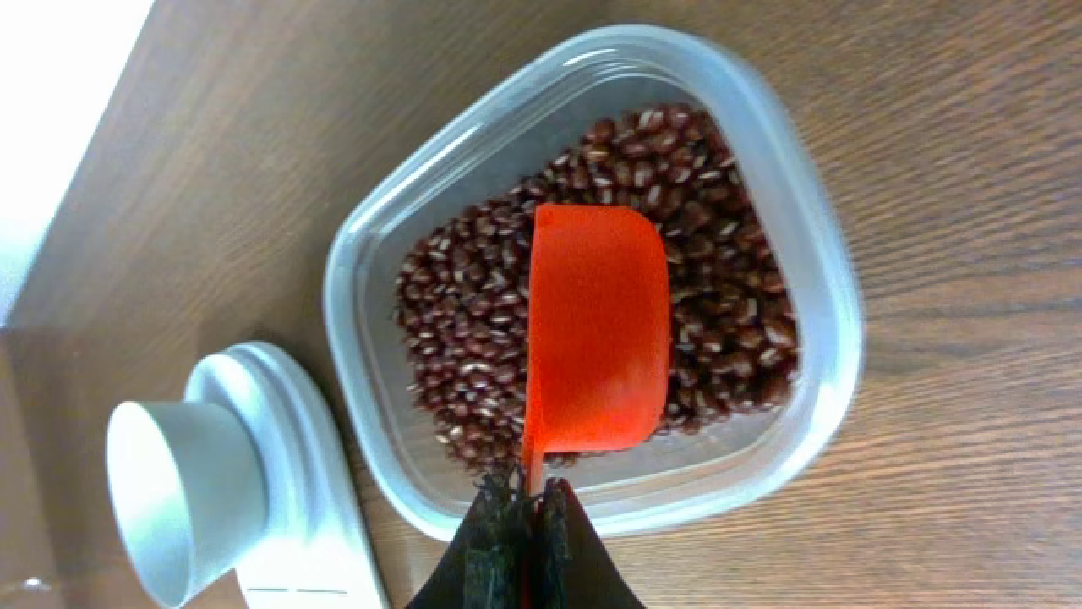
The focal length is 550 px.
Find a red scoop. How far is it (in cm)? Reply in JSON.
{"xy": [599, 271], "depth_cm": 10.2}
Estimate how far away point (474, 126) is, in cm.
14.9
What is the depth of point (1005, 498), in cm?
14.8
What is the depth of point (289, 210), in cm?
34.6
